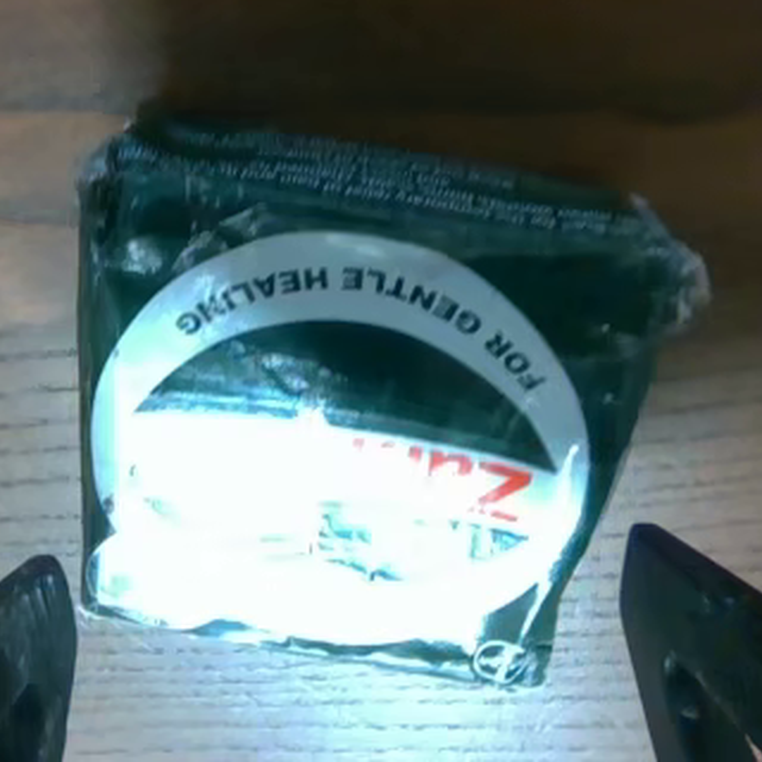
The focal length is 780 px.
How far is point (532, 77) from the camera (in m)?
0.092
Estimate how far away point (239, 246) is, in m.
0.079
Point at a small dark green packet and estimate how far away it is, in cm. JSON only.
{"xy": [377, 317], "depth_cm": 8.0}
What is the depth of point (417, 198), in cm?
8.0
